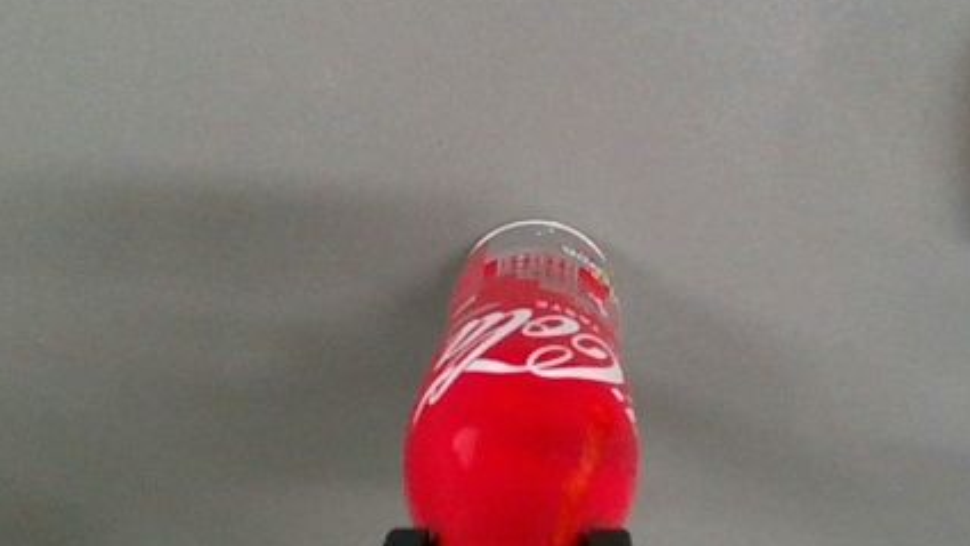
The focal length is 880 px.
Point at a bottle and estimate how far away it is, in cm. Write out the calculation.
Position in the image: (523, 426)
Opposite edges: (415, 522), (621, 523)
Apparent span = √((621 − 415)² + (523 − 522)²) = 206 px
Actual span ≈ 3.8 cm
Distance = focal length × actual span / apparent span = 880 × 3.8 / 206 = 16.2 cm
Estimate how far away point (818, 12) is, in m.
0.26
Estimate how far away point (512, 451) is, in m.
0.16
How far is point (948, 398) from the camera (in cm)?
30.2
